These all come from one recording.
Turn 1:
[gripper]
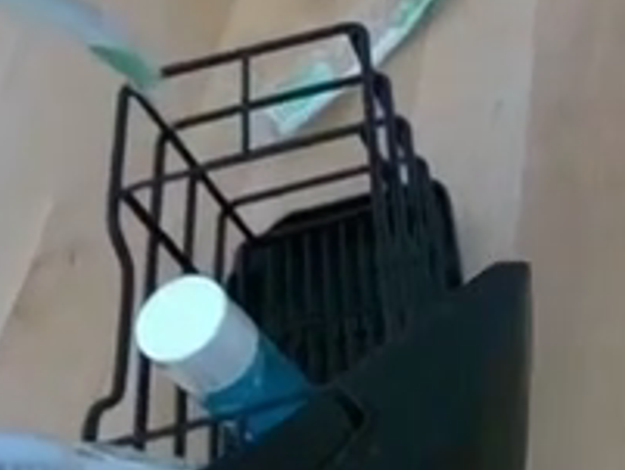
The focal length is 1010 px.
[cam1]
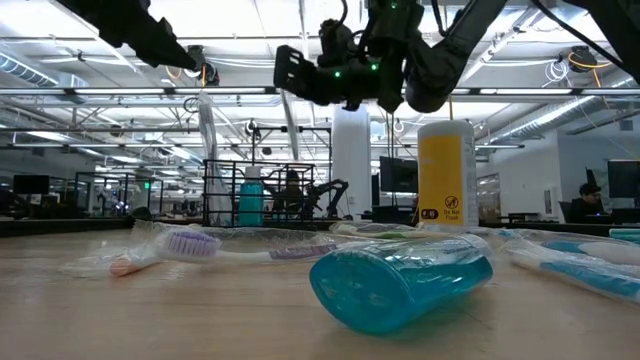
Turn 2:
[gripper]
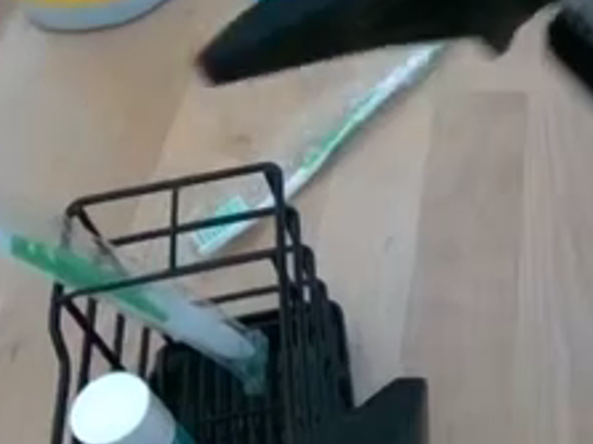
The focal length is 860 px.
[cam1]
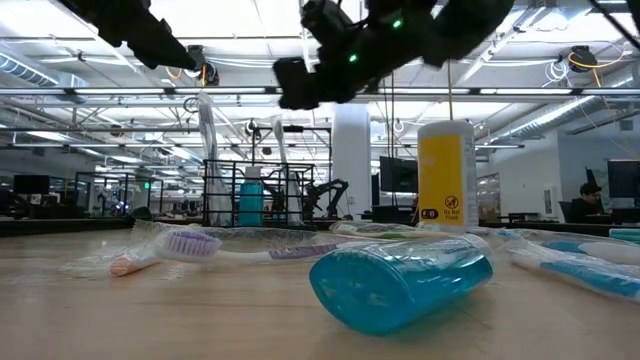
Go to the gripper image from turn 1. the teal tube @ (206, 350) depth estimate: 25.5 cm
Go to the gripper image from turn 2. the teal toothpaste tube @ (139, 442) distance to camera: 24.8 cm
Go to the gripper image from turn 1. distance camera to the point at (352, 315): 35.5 cm
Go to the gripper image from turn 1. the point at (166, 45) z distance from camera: 47.0 cm
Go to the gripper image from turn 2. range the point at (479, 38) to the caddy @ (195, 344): 16.9 cm
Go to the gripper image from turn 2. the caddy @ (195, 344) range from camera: 33.0 cm
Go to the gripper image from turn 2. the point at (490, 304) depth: 36.1 cm
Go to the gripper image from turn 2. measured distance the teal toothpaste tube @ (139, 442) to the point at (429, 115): 25.4 cm
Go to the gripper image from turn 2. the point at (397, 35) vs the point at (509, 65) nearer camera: the point at (397, 35)
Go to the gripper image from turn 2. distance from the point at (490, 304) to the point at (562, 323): 3.2 cm
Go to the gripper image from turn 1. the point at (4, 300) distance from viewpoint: 42.0 cm
